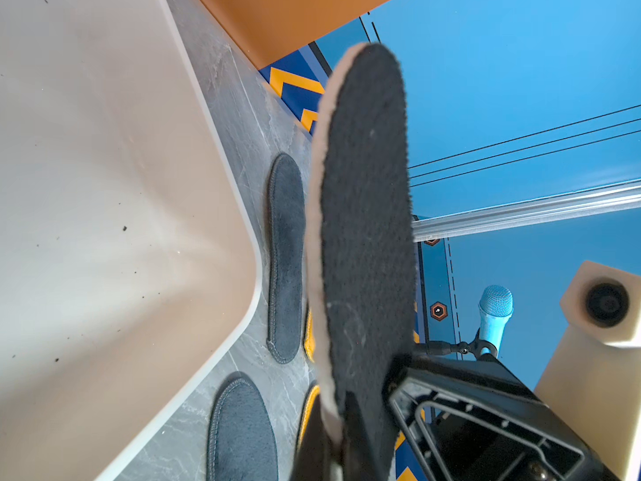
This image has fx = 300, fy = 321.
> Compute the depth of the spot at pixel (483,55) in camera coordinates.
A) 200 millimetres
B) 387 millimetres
B)
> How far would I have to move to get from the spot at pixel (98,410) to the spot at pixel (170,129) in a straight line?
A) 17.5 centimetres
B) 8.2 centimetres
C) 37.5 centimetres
A)
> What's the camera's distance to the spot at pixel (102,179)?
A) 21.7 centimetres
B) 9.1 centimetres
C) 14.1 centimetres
A)
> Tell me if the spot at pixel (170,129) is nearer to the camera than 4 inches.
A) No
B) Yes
A)
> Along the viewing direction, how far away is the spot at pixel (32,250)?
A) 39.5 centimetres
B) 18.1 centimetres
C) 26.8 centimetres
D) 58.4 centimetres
B)
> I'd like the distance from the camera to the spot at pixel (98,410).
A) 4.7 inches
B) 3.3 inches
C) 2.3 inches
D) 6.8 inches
D)
